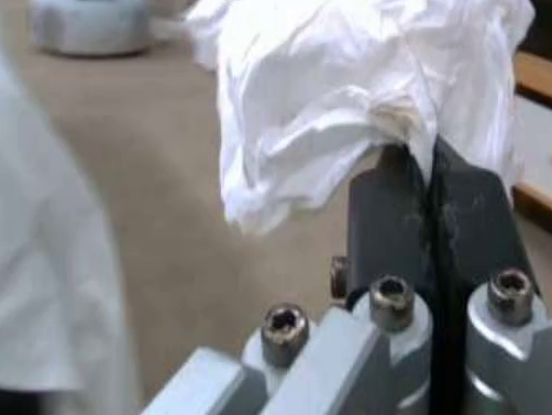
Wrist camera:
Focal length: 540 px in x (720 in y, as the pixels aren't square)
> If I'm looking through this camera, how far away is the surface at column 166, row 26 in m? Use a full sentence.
The surface at column 166, row 26 appears at a camera distance of 3.24 meters.
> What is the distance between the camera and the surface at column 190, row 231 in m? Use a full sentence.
The picture puts the surface at column 190, row 231 at a depth of 1.50 meters.
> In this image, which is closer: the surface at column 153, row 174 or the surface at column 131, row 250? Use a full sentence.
Of the surface at column 153, row 174 and the surface at column 131, row 250, the lower depth value goes to the surface at column 131, row 250.
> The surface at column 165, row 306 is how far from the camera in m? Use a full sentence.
From the viewpoint of this photo, the surface at column 165, row 306 is 1.24 meters away.
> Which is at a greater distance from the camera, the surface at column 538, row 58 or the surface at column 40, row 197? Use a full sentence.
Comparing the surface at column 538, row 58 with the surface at column 40, row 197, the object at greater depth is the surface at column 538, row 58.
